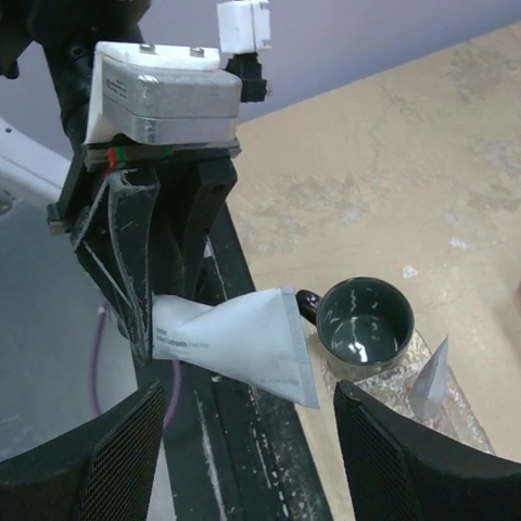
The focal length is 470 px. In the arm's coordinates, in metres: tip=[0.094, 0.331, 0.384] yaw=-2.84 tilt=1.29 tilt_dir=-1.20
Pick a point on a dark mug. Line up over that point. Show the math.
Dark mug: at (361, 317)
Where the gripper would land: (331, 495)
Gap right in the image ≈ 0.051 m
Gap up in the image ≈ 0.178 m
Image right, in the arm's axes = (cos(yaw), sin(yaw)) = (cos(-2.84), sin(-2.84)) = (-0.955, -0.297)
Image up, in the arm's axes = (-sin(yaw), cos(yaw)) = (0.297, -0.955)
Move = gap right × image right + gap up × image up = 0.051 × (-0.955, -0.297) + 0.178 × (0.297, -0.955) = (0.004, -0.185) m
Goal = tip + move = (0.094, 0.331) + (0.004, -0.185) = (0.098, 0.146) m
Distance to move = √(0.004² + (-0.185)²) = 0.185 m
Lined up already (within 0.02 m)? 0.185 ≥ 0.02, so no
